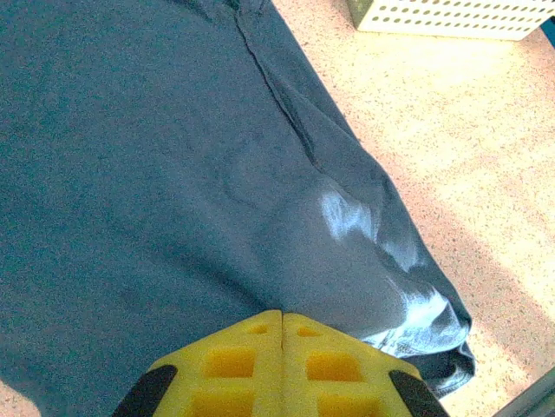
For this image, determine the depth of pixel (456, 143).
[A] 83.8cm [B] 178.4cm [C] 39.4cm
[C]
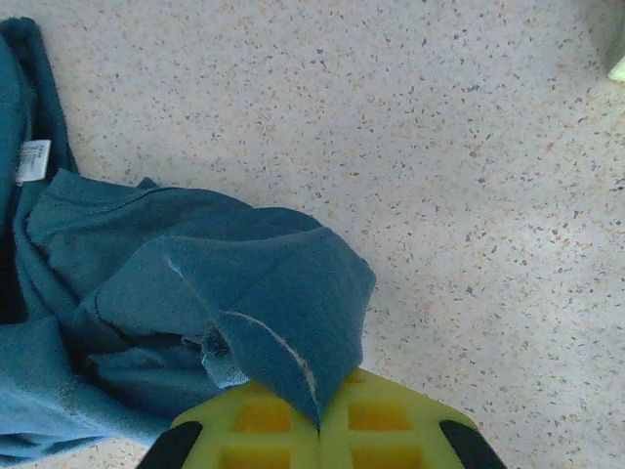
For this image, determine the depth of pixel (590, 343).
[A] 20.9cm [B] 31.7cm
[A]
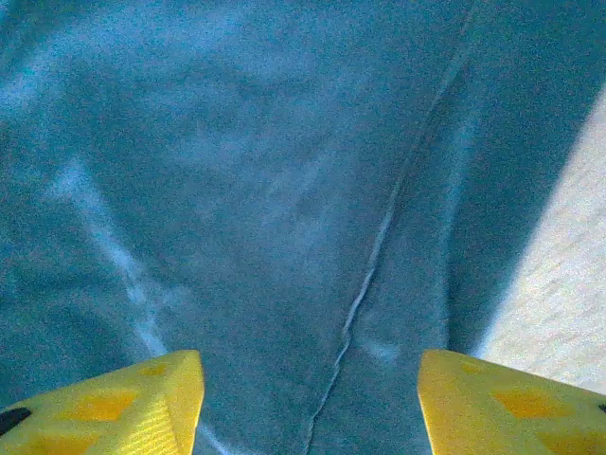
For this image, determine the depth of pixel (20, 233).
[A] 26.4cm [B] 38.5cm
[A]
